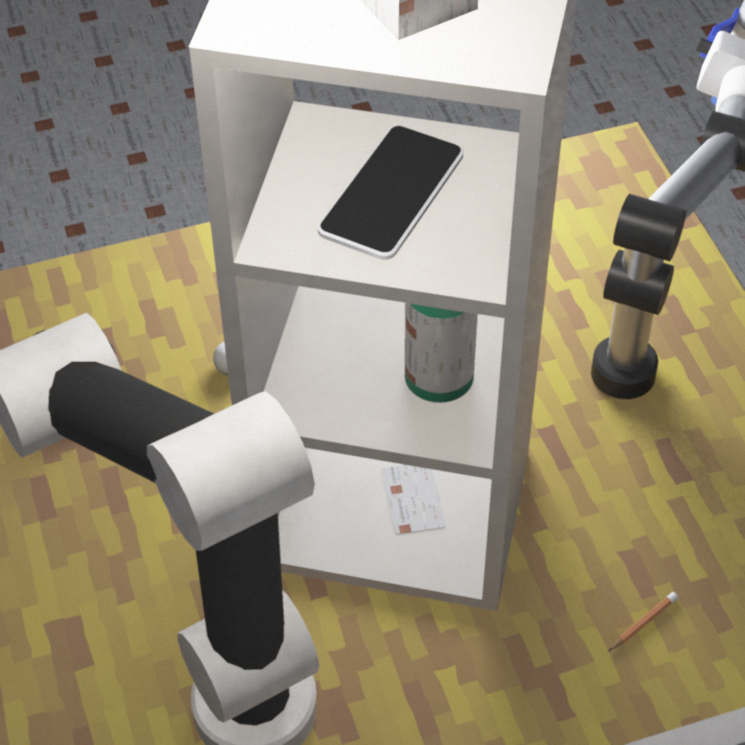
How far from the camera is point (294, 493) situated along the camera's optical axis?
1286 millimetres

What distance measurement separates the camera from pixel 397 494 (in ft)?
5.786

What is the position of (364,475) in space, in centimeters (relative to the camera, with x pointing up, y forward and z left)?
(-11.0, 178.0, 0.8)

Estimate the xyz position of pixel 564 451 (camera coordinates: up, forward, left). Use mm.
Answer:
(-86, 1819, -209)

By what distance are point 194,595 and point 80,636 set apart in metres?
0.121

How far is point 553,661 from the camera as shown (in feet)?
5.425

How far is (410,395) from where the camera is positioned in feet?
5.134

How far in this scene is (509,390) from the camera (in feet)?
4.653

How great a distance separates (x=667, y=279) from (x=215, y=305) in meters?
0.539

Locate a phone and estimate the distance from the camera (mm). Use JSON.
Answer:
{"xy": [390, 192], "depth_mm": 1409}

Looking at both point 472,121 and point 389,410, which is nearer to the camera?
point 389,410

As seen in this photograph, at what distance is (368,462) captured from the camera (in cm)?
179.2

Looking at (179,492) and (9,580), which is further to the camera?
(9,580)

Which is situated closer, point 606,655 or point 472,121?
point 606,655

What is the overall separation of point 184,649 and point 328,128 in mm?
492

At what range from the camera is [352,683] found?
164.0 centimetres

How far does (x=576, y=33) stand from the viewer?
3.425 m

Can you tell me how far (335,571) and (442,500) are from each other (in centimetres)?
14.3
